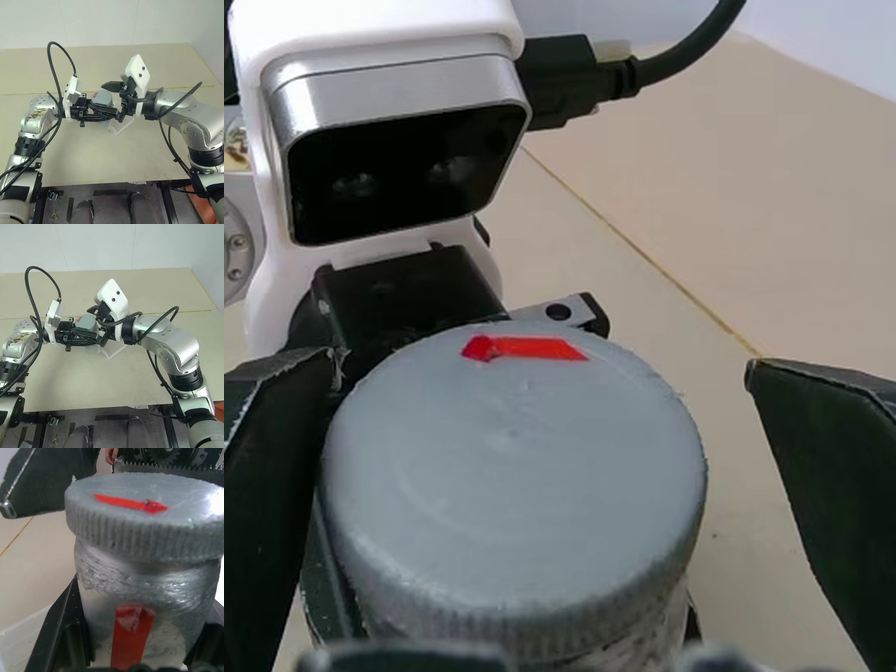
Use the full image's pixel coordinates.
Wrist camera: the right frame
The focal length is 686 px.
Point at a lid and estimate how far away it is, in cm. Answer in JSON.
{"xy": [514, 481], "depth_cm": 8.2}
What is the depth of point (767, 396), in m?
0.096
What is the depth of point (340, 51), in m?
0.111
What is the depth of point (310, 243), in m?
0.143
